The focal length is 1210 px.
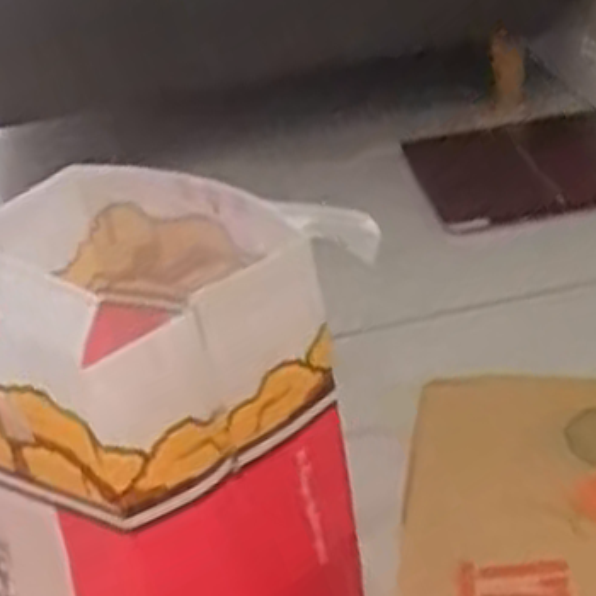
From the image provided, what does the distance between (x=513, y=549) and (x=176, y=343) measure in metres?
0.21

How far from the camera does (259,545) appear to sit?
0.72m

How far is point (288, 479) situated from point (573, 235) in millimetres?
663

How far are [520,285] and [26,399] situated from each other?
68.1 centimetres

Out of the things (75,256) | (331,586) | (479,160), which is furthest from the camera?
(479,160)

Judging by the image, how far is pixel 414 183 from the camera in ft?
5.28

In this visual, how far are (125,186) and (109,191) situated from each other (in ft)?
0.04

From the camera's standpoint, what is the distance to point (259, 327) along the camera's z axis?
2.260 feet

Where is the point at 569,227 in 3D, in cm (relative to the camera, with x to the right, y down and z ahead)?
(30.0, -7.8, 132.4)

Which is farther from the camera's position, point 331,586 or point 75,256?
point 75,256

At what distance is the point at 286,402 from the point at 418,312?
1.817 feet

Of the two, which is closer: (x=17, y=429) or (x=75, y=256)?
(x=17, y=429)

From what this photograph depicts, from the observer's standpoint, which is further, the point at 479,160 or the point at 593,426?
the point at 479,160

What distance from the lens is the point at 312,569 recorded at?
75.2 centimetres

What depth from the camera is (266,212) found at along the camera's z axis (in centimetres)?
81.3

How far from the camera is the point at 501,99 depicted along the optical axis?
163.2cm

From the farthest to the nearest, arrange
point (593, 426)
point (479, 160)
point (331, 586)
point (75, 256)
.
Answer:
1. point (479, 160)
2. point (75, 256)
3. point (331, 586)
4. point (593, 426)

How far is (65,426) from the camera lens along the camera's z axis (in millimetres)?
646

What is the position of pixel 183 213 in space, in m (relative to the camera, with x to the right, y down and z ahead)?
(-0.078, -0.058, 0.830)

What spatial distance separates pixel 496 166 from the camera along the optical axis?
1619 mm

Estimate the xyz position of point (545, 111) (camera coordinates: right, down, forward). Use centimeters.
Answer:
(34.0, -25.5, 163.1)

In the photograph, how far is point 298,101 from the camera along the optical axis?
1.65 m

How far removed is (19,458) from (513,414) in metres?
0.28
